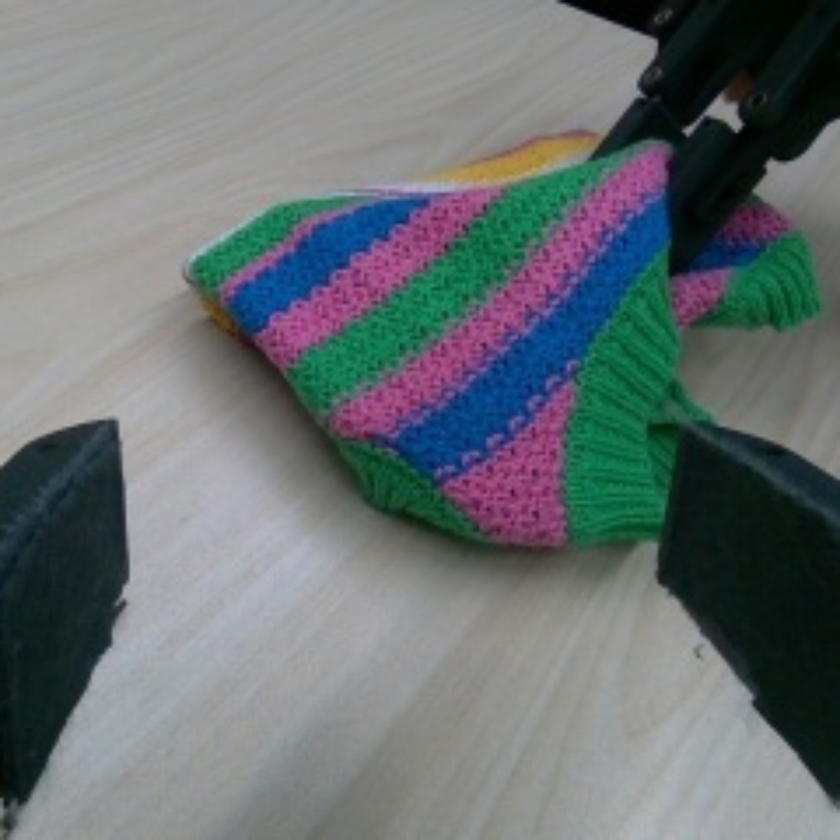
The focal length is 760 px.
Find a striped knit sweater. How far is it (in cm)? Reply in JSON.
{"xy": [460, 302], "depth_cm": 18.2}
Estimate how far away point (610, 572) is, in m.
0.18
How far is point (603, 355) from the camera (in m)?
0.17
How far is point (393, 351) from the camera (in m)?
0.18
